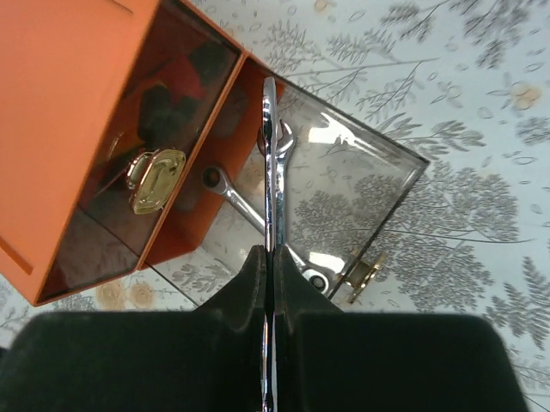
how far past point (57, 237) is point (340, 21), depth-wise
In centimeters, please.
Answer: 8.8 centimetres.
I want to know how far point (482, 398) is from the camera. In centimeters, please.
Answer: 2.9 centimetres.
If you measured from the camera, would point (164, 141) or point (493, 64) be closer?
Answer: Point (164, 141).
how far point (493, 64) from point (340, 21)
In centimeters, please.
Answer: 10.7 centimetres.
What is the distance between the camera and point (173, 299) (centimeters)?
Answer: 32.1 centimetres.
For this image, determine the depth of point (460, 329). In centimeters, please.
Answer: 3.3 centimetres.
